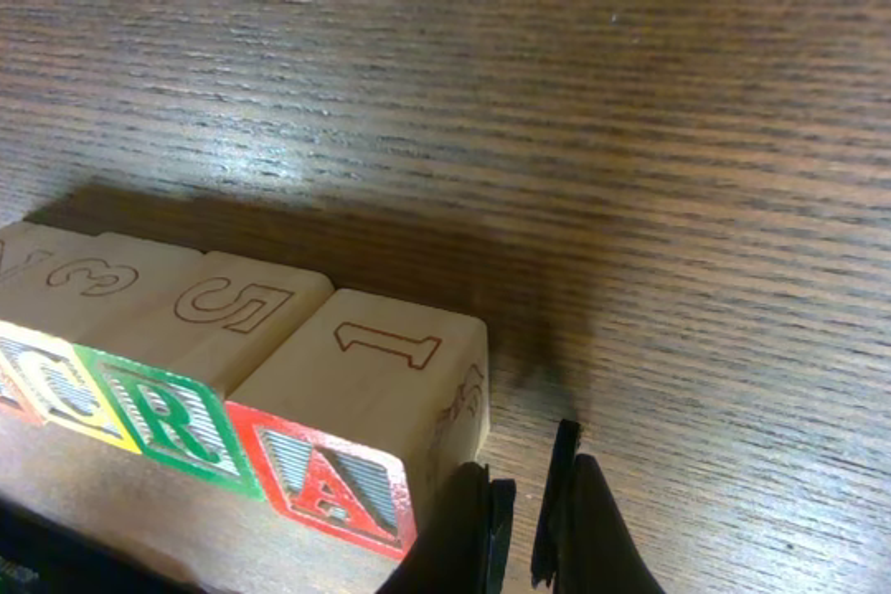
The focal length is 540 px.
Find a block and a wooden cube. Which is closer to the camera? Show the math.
Block: at (358, 413), depth ≈ 7.7 cm
Wooden cube: at (7, 253), depth ≈ 10.9 cm
Comparison: 7.7 < 10.9
Closer to the camera: block
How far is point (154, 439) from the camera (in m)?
0.098
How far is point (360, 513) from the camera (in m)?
0.084
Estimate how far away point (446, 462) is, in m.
0.086
